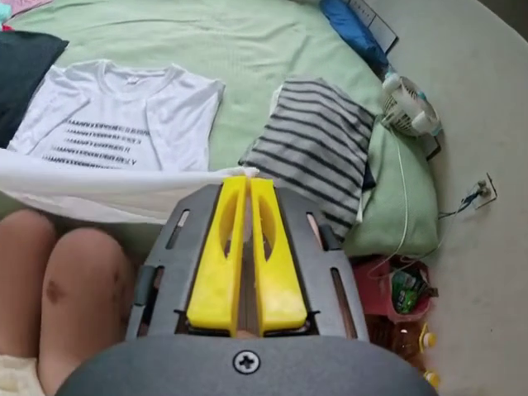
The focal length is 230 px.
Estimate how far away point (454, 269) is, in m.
0.673
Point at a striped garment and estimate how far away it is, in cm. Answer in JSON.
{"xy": [315, 141], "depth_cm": 51.3}
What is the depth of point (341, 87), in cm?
81.8
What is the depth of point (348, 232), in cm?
51.2
